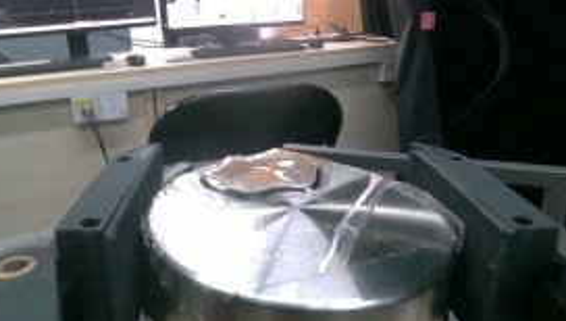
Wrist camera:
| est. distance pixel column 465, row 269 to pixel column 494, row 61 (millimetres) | 1581 |
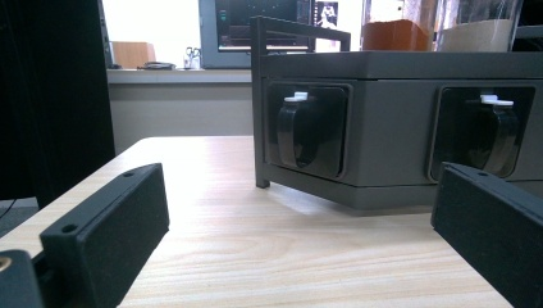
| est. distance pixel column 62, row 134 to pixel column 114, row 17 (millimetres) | 2119 |
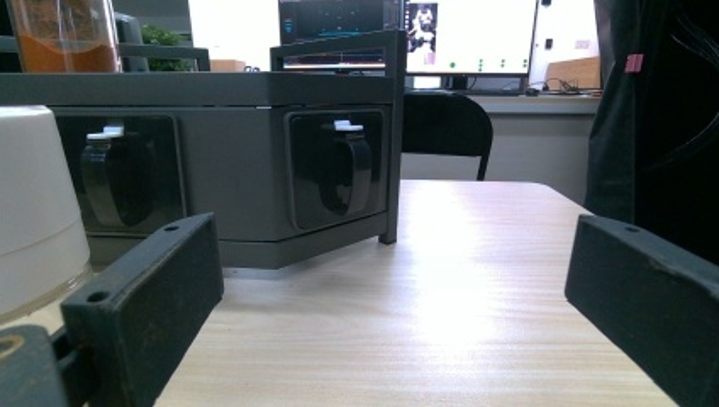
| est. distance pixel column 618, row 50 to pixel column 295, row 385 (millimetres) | 1444 |
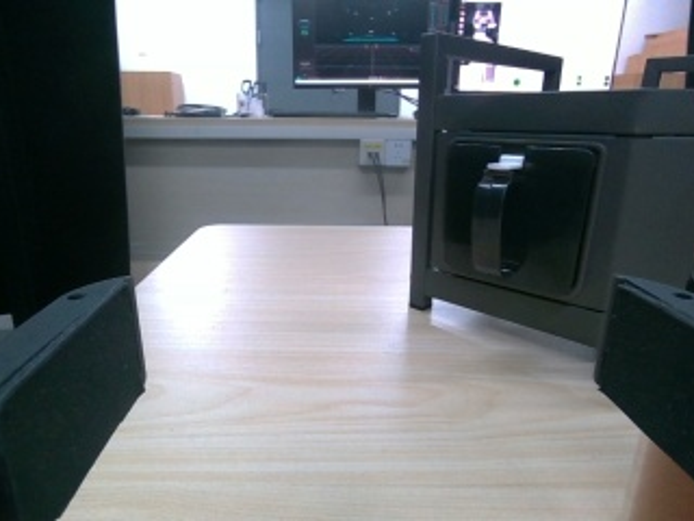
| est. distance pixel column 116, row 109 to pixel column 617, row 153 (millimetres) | 1294 |
